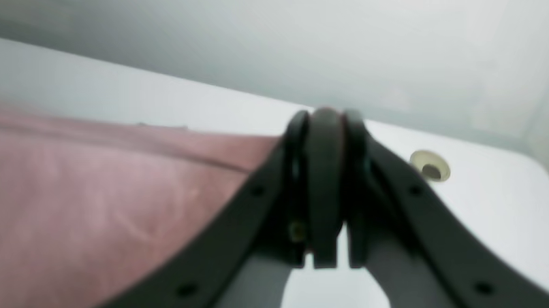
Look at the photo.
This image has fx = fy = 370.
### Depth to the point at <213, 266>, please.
65 mm.

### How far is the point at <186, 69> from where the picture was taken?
705 mm.

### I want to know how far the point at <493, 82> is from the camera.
606 mm.

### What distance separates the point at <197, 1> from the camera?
619 mm.

